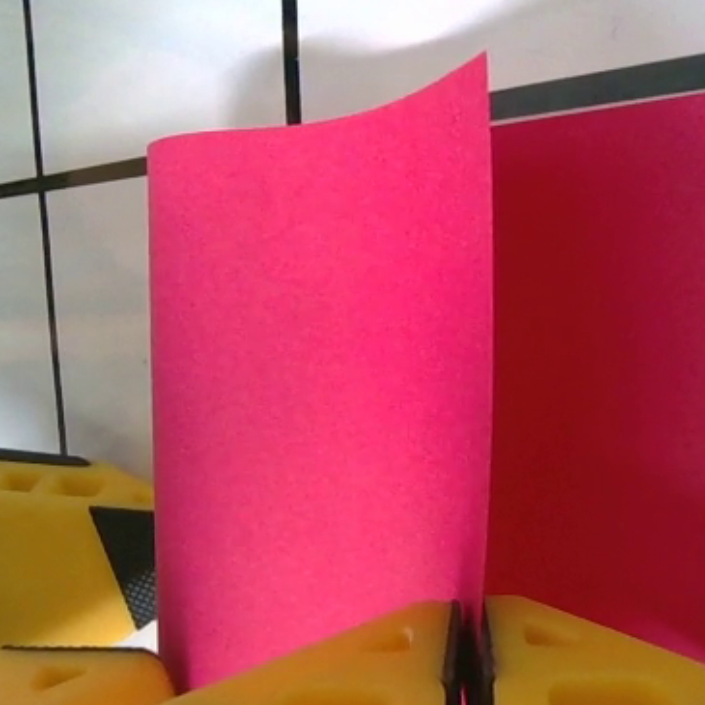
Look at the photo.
gripper-frame offset to the pink sheet @ <321, 252>, in millimeters?
left 21, then up 37, then forward 36
